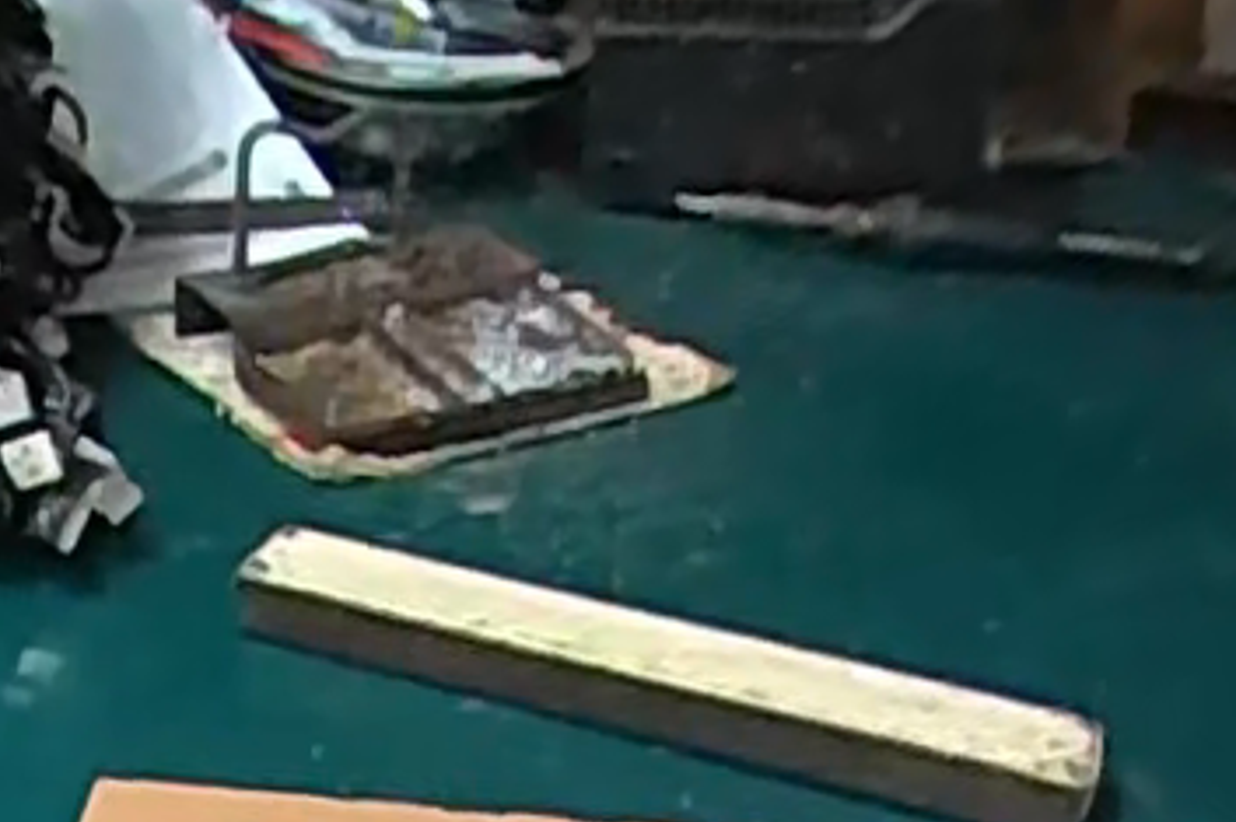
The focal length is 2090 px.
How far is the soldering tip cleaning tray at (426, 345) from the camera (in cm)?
64.4
